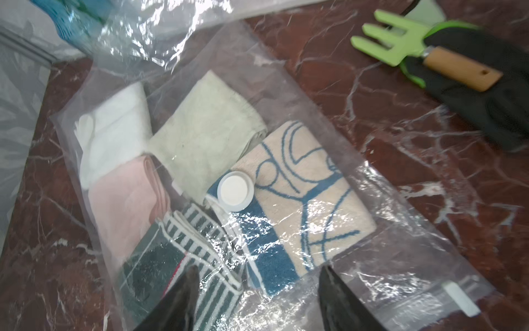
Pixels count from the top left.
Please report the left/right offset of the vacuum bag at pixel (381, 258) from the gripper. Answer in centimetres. 16.8 cm to the right
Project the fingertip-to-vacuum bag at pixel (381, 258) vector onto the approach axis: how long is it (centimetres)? 11.7 cm
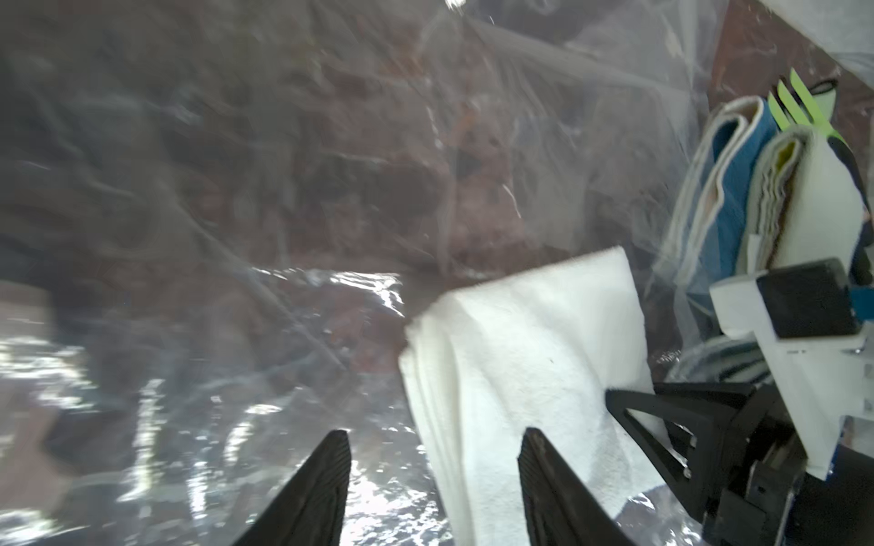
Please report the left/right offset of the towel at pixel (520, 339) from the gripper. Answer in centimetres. 5.7 cm to the right
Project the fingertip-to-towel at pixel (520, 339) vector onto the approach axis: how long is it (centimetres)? 10.1 cm
